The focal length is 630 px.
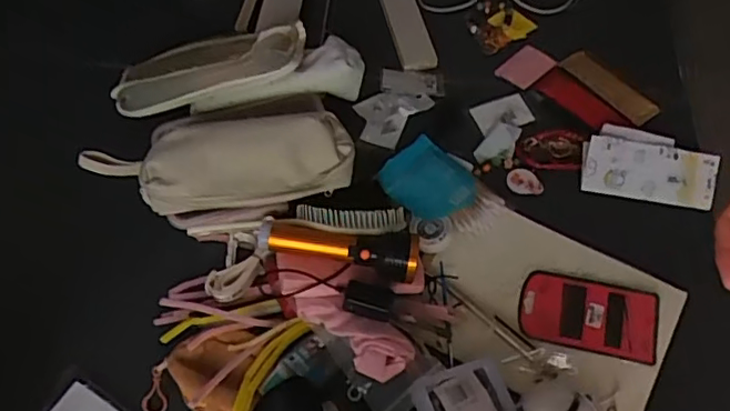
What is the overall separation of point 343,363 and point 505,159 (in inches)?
13.36

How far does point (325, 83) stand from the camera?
770mm

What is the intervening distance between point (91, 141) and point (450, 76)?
529 mm

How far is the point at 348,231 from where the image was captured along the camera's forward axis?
65.9 cm

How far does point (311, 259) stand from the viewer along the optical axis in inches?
25.57

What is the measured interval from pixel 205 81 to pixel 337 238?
264mm

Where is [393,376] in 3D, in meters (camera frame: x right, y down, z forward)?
(0.027, 0.160, 0.596)

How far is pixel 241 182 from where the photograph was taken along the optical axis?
677 mm

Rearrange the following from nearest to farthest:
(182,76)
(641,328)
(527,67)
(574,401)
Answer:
(574,401)
(641,328)
(182,76)
(527,67)

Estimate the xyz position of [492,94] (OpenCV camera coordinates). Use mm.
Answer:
(170, -148, 850)

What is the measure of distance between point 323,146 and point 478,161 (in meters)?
0.215

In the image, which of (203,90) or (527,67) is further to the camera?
(527,67)

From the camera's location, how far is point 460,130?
84.8 cm

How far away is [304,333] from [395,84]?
35.7 cm

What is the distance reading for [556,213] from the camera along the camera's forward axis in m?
0.762

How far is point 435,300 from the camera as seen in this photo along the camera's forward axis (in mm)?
696

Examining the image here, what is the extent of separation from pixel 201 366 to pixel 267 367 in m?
0.067

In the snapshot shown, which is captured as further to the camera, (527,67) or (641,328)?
(527,67)

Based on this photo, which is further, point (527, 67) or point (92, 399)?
point (527, 67)

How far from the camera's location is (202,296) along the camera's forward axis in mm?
702

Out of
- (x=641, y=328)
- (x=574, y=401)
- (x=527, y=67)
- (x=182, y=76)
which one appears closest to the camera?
(x=574, y=401)

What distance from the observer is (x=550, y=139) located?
31.66 inches

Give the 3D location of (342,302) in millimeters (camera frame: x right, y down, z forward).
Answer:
(-23, 98, 639)
